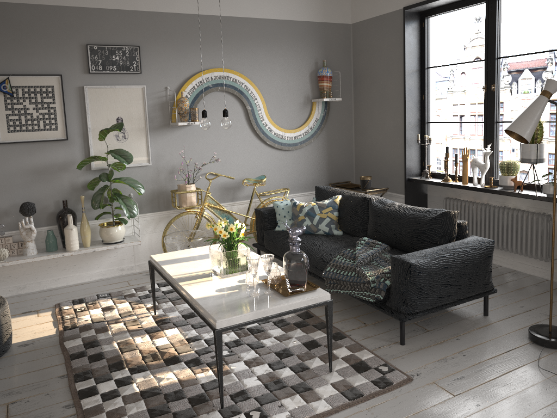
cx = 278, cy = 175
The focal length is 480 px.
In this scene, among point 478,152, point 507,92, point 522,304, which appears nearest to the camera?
point 522,304

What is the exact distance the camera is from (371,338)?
3.31 metres

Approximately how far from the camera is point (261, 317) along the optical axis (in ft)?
8.56

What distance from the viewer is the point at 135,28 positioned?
15.6 feet

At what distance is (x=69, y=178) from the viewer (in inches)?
181

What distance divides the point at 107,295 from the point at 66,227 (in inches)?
28.7

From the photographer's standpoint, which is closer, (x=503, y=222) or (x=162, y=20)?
(x=503, y=222)

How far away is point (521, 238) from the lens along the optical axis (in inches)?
174

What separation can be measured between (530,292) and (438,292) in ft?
4.39

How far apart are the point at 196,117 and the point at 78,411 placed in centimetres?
295

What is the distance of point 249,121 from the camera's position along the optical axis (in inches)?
214

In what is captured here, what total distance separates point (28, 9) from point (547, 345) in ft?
16.0

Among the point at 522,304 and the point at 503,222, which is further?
the point at 503,222

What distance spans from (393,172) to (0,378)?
4184mm

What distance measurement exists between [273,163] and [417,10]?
7.46ft

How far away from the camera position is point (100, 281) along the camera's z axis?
4725 mm

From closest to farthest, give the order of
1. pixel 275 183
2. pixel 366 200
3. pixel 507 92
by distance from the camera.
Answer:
pixel 366 200
pixel 275 183
pixel 507 92

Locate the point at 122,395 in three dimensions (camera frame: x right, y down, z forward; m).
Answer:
(-0.88, 1.24, 2.71)

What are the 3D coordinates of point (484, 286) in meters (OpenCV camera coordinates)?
(1.48, 0.79, 3.44)

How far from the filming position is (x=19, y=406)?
8.81ft

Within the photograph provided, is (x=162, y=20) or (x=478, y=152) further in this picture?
(x=478, y=152)

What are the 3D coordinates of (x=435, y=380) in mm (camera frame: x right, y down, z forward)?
(904, 1175, 2772)

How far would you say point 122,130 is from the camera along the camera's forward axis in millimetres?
4758
